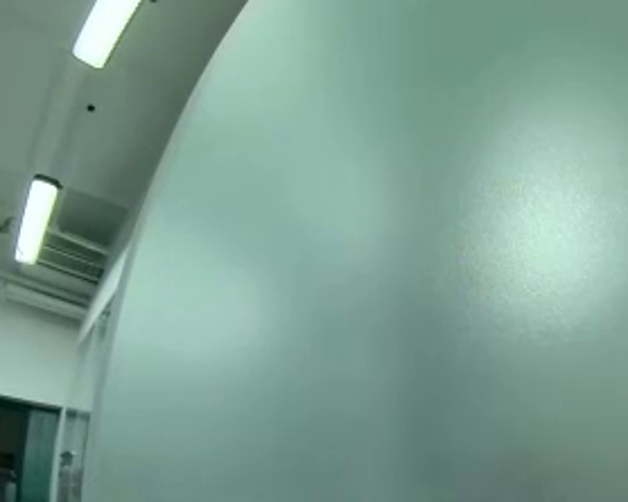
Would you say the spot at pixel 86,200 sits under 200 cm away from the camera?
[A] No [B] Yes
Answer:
A
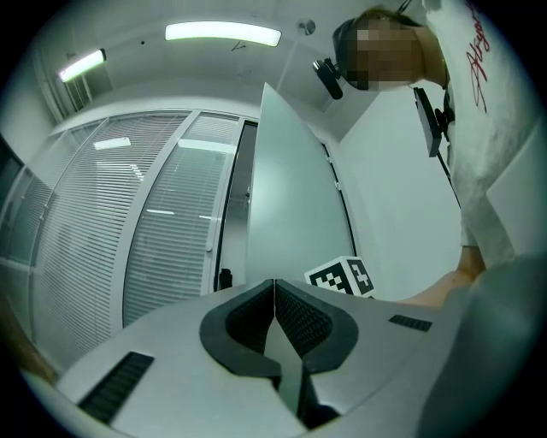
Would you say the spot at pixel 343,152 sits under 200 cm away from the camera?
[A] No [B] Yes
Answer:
B
